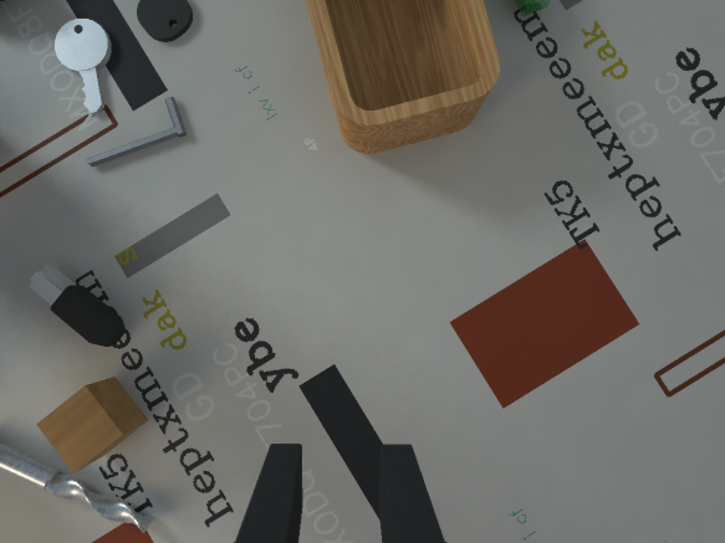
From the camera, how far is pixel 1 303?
0.228m

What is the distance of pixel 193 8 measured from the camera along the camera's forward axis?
9.32 inches

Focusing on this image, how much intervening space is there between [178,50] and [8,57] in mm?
79

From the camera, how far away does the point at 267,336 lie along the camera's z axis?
0.746 ft

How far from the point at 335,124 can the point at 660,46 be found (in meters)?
0.152

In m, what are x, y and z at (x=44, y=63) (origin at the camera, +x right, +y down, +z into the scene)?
(-0.147, -0.096, 0.235)

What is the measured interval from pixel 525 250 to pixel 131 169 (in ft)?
0.599

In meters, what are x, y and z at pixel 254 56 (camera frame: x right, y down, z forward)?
(-0.050, -0.099, 0.235)

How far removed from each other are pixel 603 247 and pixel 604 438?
8.4cm

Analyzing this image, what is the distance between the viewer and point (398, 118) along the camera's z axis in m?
0.196

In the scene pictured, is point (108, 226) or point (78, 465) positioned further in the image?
point (108, 226)

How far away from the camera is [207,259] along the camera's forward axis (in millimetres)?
230

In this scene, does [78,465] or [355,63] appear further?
[355,63]

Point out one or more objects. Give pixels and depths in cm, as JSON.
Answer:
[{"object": "cube", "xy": [92, 423], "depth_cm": 20.0}, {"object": "plug", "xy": [78, 307], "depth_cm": 21.5}, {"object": "hex key", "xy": [146, 141], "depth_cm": 22.9}, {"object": "tray", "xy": [403, 59], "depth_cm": 23.2}]

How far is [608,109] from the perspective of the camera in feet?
0.768

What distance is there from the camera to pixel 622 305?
0.229 meters

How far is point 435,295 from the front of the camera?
229mm

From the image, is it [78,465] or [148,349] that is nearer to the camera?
[78,465]
